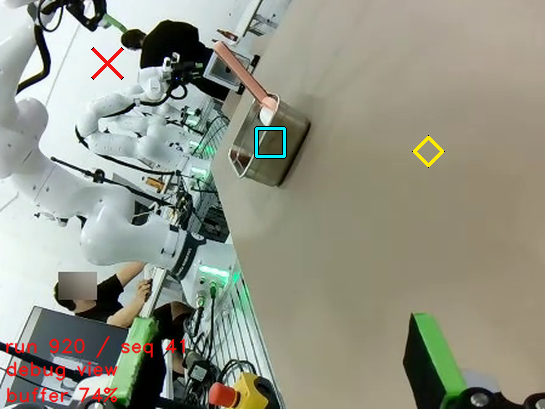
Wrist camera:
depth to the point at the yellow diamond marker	33.4 centimeters
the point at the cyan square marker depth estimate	58.1 centimeters
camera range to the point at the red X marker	473.9 centimeters
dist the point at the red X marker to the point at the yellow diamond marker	512.3 centimeters
